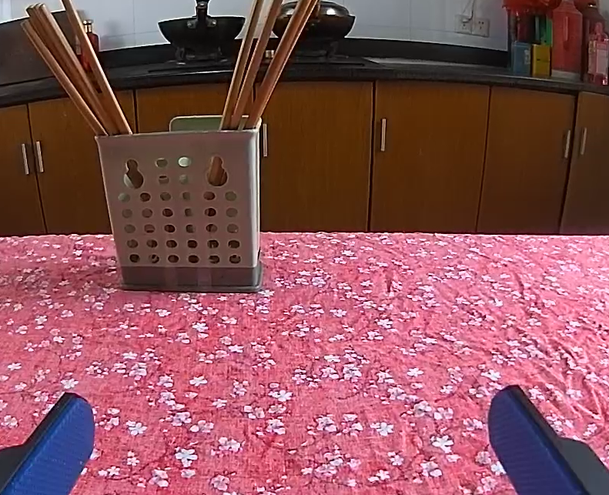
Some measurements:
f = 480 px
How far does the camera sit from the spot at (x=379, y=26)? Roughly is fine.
roughly 193 cm
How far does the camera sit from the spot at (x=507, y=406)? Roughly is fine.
roughly 10 cm
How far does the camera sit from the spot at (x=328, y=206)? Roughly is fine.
roughly 164 cm
